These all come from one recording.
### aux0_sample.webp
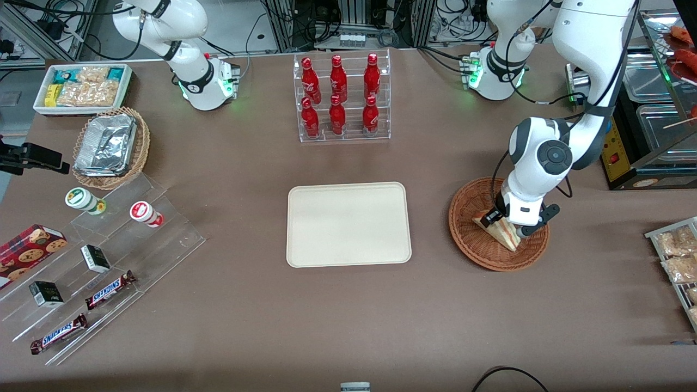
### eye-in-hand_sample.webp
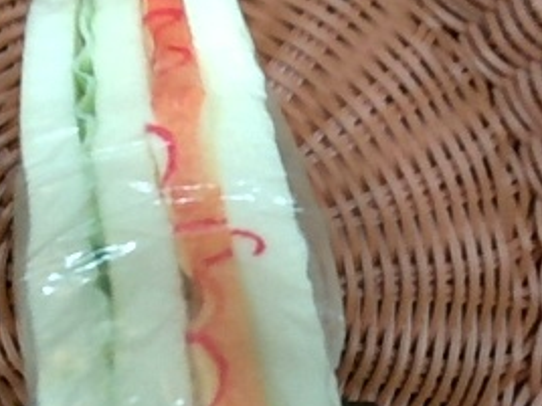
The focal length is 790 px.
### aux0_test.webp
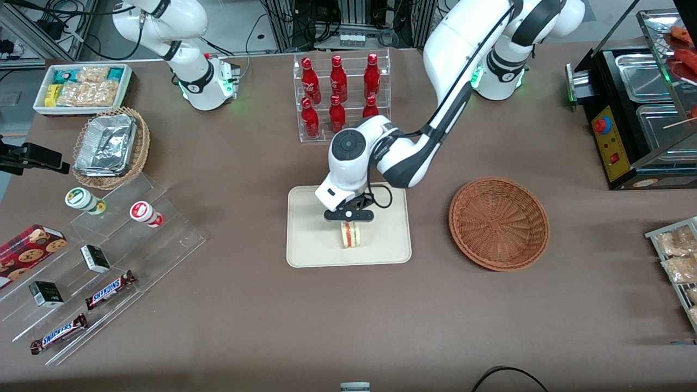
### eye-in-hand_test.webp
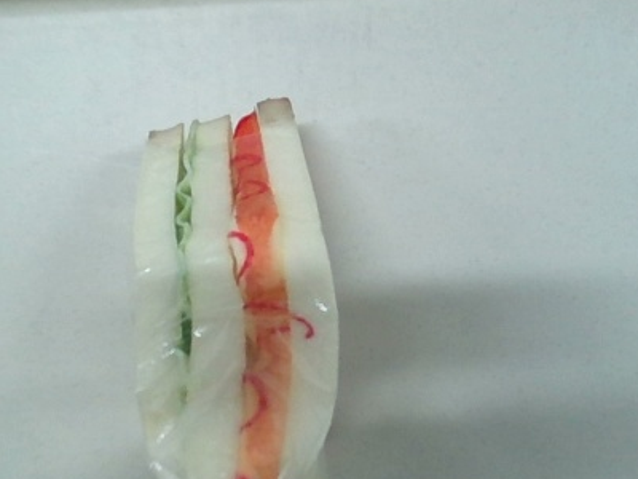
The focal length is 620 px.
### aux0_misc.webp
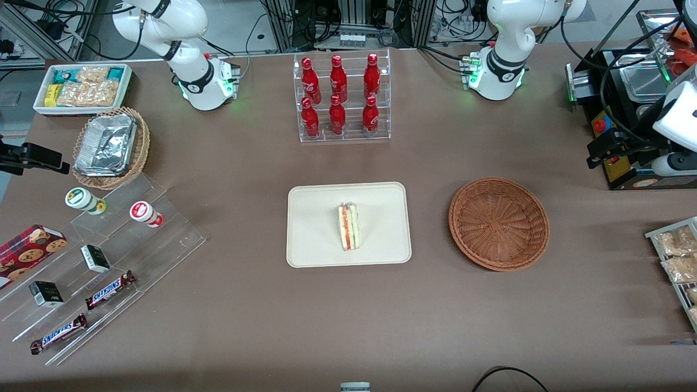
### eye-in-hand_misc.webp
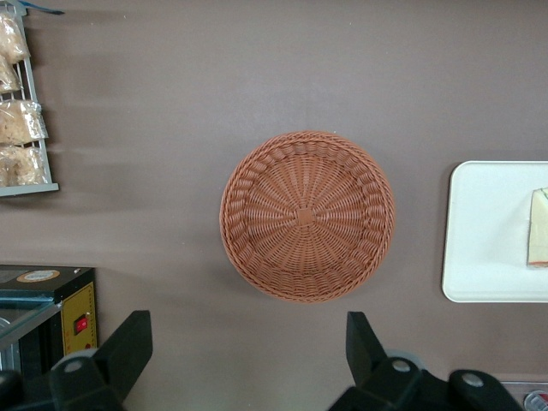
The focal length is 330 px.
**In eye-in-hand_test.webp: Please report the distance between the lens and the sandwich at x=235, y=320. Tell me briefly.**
12.9 centimetres.

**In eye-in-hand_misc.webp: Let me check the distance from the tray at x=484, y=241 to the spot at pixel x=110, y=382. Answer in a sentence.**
I'd say 67.0 centimetres.

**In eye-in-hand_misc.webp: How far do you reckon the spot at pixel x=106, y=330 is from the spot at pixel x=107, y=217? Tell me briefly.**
Best guess: 22.4 centimetres.

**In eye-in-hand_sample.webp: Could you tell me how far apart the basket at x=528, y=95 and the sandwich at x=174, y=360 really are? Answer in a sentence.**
That's roughly 12.5 centimetres.

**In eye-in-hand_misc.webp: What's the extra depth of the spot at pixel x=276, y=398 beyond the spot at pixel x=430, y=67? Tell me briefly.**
8.8 centimetres farther.

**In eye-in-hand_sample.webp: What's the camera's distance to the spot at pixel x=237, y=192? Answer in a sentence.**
I'd say 14.3 centimetres.

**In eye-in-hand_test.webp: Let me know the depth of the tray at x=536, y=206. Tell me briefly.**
About 23.5 centimetres from the camera.

